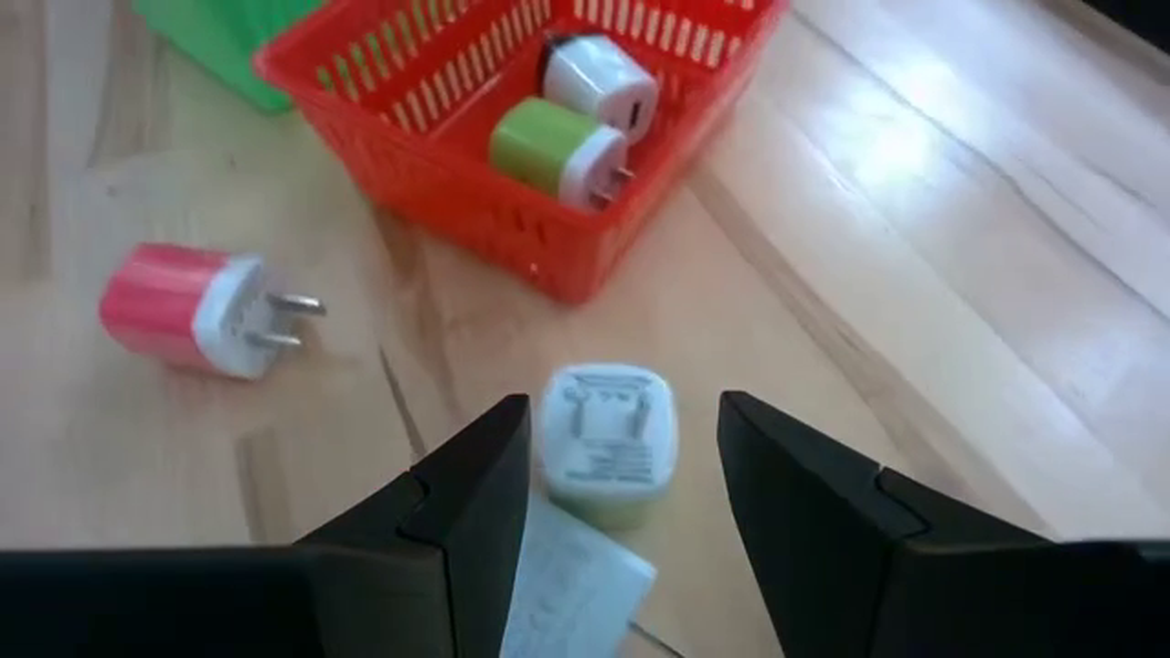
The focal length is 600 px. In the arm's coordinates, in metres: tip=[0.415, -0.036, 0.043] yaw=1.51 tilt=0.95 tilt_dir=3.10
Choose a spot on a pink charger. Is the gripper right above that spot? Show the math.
Pink charger: pixel (192, 306)
Going straight down, the gripper lands at: (637, 475)
Offset right in the picture ≈ -0.112 m
Offset up in the picture ≈ 0.043 m
Picture right, in the arm's axes = (cos(yaw), sin(yaw)) = (cos(1.51), sin(1.51)) = (0.061, 0.998)
Picture up, in the arm's axes = (-sin(yaw), cos(yaw)) = (-0.998, 0.061)
Move = offset right × picture right + offset up × picture up = -0.112 × (0.061, 0.998) + 0.043 × (-0.998, 0.061) = (-0.050, -0.109) m
Target = tip + move = (0.415, -0.036) + (-0.050, -0.109) = (0.365, -0.145) m
Distance to move = √((-0.050)² + (-0.109)²) = 0.120 m
Lined up (within 0.02 m)? 0.120 ≥ 0.02, so no
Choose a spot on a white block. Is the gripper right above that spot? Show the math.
White block: pixel (576, 576)
Going straight down, the gripper lands at: (637, 475)
Offset right in the picture ≈ -0.014 m
Offset up in the picture ≈ -0.020 m
Picture right, in the arm's axes = (cos(yaw), sin(yaw)) = (cos(1.51), sin(1.51)) = (0.061, 0.998)
Picture up, in the arm's axes = (-sin(yaw), cos(yaw)) = (-0.998, 0.061)
Move = offset right × picture right + offset up × picture up = -0.014 × (0.061, 0.998) + (-0.020) × (-0.998, 0.061) = (0.019, -0.015) m
Target = tip + move = (0.415, -0.036) + (0.019, -0.015) = (0.434, -0.051) m
Distance to move = √(0.019² + (-0.015)²) = 0.024 m
Lined up (within 0.02 m)? 0.024 ≥ 0.02, so no
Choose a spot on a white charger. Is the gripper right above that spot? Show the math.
White charger: pixel (598, 77)
Going straight down, the gripper lands at: (637, 475)
Offset right in the picture ≈ -0.007 m
Offset up in the picture ≈ 0.131 m
Picture right, in the arm's axes = (cos(yaw), sin(yaw)) = (cos(1.51), sin(1.51)) = (0.061, 0.998)
Picture up, in the arm's axes = (-sin(yaw), cos(yaw)) = (-0.998, 0.061)
Move = offset right × picture right + offset up × picture up = -0.007 × (0.061, 0.998) + 0.131 × (-0.998, 0.061) = (-0.131, 0.001) m
Target = tip + move = (0.415, -0.036) + (-0.131, 0.001) = (0.284, -0.035) m
Distance to move = √((-0.131)² + 0.001²) = 0.131 m
Lined up (within 0.02 m)? 0.131 ≥ 0.02, so no
